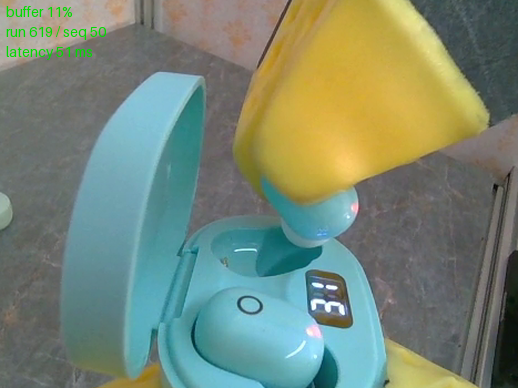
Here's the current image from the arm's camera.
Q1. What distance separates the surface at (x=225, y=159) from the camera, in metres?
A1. 0.581

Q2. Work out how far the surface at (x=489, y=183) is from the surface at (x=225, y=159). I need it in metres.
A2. 0.395

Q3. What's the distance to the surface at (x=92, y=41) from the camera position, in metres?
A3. 0.768

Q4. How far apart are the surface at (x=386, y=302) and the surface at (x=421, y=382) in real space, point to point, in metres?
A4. 0.401

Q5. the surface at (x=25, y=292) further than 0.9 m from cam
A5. No.

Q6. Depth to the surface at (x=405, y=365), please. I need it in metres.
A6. 0.073

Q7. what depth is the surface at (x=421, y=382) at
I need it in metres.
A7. 0.068

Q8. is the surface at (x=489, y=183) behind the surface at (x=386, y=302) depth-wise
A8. Yes.

